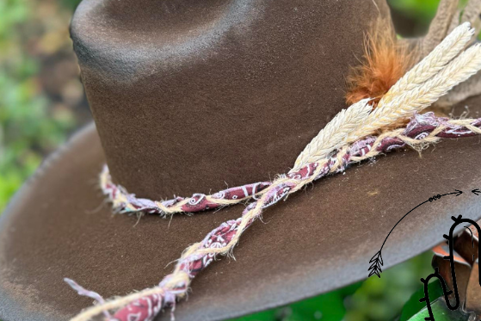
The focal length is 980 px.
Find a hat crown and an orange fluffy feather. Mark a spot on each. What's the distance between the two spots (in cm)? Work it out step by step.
Hat crown: at (221, 57), depth: about 58.8 cm
Orange fluffy feather: at (378, 68), depth: about 61.8 cm
Gap in the image plane: about 9.7 cm
Depth gap = 61.8 - 58.8 = 3.0 cm
Straight-line distance = sqrt(gap in the image plane^2 + depth gap^2) = sqrt(9.7^2 + 3.0^2) = 10.2 cm
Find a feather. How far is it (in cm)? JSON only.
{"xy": [446, 3], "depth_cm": 64.4}
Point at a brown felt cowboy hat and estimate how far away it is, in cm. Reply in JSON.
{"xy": [237, 122], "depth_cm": 60.1}
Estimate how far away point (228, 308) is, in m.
0.538
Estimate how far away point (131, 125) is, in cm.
62.2
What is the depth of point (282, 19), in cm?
59.0
